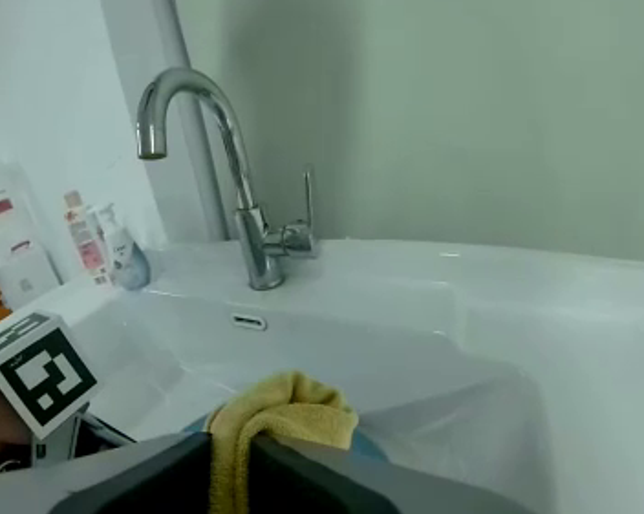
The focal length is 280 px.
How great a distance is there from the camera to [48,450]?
9.4cm

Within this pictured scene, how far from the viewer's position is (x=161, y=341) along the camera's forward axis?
1.325ft

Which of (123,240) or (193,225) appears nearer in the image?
(123,240)

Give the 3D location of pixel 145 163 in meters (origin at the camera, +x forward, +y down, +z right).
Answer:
(0.445, -0.189, -0.314)

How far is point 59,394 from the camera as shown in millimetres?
111

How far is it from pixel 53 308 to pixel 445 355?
650mm

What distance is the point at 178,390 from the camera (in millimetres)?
352

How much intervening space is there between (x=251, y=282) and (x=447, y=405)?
0.267 meters

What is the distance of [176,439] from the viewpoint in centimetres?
7.5

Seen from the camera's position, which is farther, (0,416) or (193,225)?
(193,225)

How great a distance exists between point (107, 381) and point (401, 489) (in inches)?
19.98

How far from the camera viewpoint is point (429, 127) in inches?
16.39

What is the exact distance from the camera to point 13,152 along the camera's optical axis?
2.269ft

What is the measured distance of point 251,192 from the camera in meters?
0.319

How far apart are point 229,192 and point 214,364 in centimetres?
37.8

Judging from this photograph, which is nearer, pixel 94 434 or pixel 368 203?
pixel 94 434

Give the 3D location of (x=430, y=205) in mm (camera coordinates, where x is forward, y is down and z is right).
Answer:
(456, -82, 172)

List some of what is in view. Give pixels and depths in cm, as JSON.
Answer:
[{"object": "chrome tap", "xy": [257, 242], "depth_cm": 33.2}, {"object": "yellow cloth", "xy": [231, 476], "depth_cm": 8.1}]
